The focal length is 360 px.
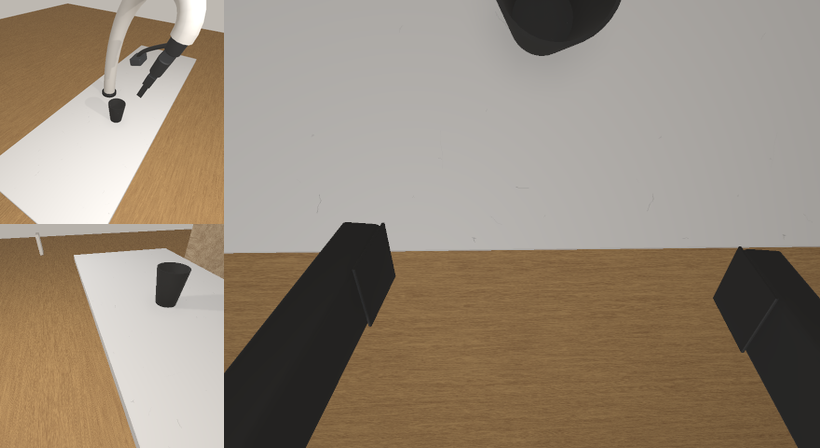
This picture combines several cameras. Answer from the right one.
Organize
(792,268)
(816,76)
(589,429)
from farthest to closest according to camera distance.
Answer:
(589,429) > (816,76) > (792,268)

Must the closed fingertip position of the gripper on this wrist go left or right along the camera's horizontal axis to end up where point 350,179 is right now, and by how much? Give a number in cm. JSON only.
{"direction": "left", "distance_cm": 18.0}

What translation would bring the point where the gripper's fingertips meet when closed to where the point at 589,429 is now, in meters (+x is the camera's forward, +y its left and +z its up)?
(1.122, -0.220, -0.689)

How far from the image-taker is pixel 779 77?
0.35 m

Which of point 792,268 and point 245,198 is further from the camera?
point 245,198

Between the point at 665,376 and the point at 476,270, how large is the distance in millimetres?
720

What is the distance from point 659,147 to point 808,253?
41.67 inches

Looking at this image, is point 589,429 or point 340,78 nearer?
point 340,78

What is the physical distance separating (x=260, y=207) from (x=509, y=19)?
0.30 meters

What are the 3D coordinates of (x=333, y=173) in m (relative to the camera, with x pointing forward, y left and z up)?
(0.353, 0.184, 0.050)

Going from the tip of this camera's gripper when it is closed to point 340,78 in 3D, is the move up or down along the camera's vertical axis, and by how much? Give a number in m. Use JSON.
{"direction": "up", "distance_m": 0.145}

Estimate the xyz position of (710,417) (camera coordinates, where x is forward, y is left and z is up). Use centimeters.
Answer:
(124.4, -64.7, -66.7)

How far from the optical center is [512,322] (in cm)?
111.1

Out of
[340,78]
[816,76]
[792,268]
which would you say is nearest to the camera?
[792,268]

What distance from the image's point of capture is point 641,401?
121.2cm

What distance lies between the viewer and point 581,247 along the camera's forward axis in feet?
1.27

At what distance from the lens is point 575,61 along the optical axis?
33.9 cm

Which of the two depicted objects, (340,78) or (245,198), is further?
(245,198)

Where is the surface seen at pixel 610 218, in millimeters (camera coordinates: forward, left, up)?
(380, -93, 5)

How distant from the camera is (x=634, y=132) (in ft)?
1.18

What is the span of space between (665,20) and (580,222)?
0.20m

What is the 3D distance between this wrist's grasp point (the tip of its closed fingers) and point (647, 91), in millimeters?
300

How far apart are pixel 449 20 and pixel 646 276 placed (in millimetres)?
953

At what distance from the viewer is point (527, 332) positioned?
3.680ft

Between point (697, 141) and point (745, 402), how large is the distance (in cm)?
125.9

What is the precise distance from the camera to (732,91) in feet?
1.16

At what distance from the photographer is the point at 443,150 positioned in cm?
35.3
